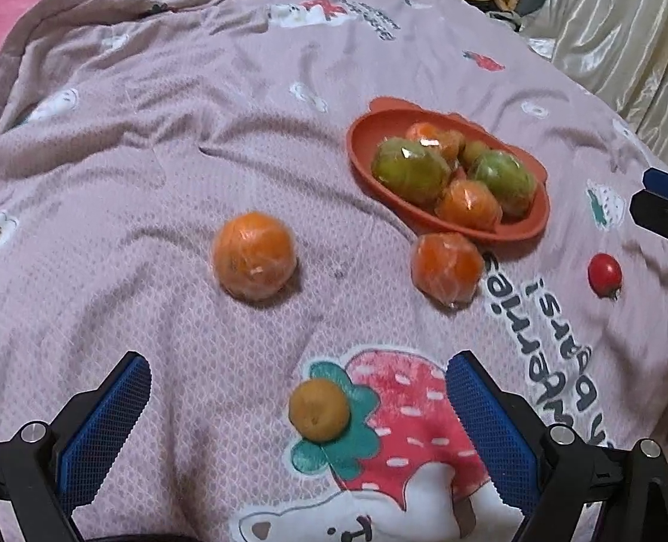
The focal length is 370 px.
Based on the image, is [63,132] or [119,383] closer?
[119,383]

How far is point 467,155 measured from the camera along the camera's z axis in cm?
26.5

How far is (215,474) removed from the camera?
13.2 centimetres

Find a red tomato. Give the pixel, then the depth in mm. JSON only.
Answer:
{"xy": [604, 273], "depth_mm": 219}

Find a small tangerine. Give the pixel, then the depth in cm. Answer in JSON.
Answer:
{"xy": [319, 408], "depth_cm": 14.5}

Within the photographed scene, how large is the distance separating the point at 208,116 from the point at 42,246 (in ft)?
0.49

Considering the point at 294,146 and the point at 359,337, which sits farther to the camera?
the point at 294,146

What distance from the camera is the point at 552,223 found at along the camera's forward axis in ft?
0.80

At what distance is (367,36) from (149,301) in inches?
16.48

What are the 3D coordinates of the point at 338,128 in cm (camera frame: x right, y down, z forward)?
(0.5, -10.9, 26.7)

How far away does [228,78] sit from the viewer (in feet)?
0.90

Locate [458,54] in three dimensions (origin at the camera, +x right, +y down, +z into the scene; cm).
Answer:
(17.6, -28.7, 41.4)

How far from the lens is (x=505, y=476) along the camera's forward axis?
0.07 metres

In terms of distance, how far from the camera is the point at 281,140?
0.812ft

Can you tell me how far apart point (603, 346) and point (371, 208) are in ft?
0.61

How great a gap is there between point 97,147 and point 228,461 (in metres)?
0.23

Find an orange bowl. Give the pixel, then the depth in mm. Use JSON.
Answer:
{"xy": [366, 155], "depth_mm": 248}

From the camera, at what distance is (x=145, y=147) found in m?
0.23

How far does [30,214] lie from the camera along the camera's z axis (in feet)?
0.59

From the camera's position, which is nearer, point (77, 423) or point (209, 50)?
point (77, 423)
